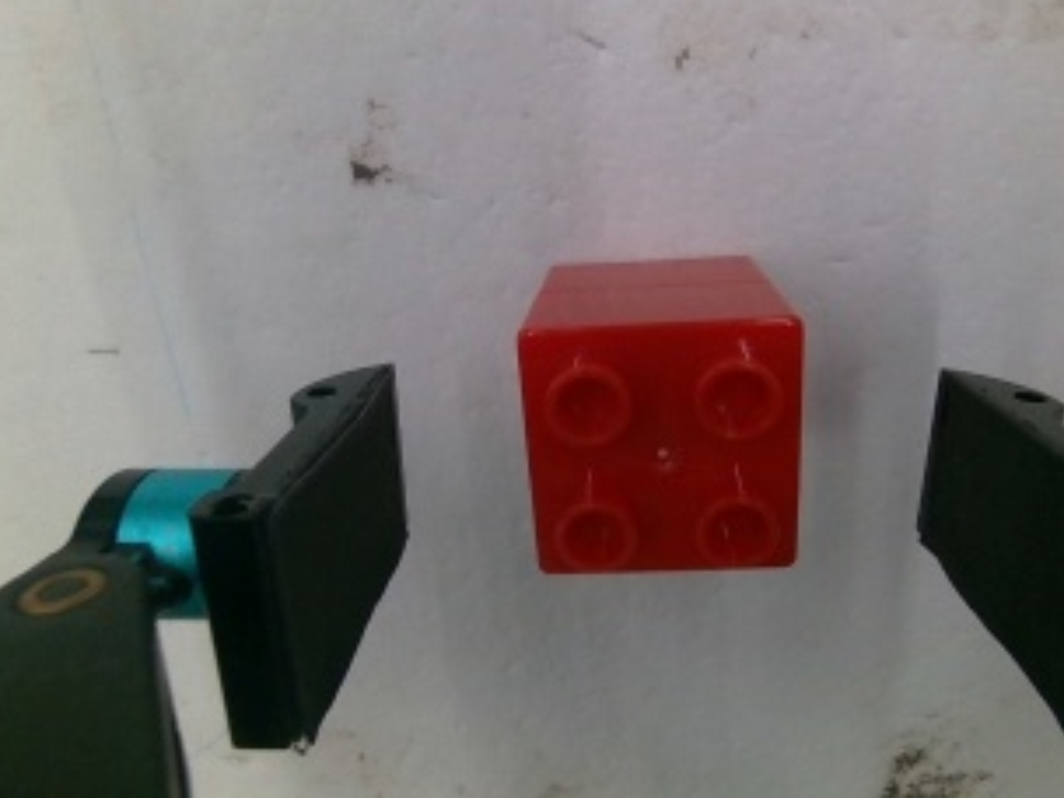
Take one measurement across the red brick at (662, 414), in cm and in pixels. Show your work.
True size ≈ 2.8 cm
Edge pixels: (528, 418), (800, 411)
Apparent size = √((800 − 528)² + (418 − 411)²) = 272 px
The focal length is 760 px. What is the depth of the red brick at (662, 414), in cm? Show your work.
Distance = focal length × true size / apparent size = 760 × 2.8 / 272 = 7.8 cm
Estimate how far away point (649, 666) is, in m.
0.14
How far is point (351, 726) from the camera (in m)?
0.15
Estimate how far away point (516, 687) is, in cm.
14.1
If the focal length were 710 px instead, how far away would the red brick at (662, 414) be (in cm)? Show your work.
Distance = focal length × true size / apparent size = 710 × 2.8 / 272 = 7.3 cm
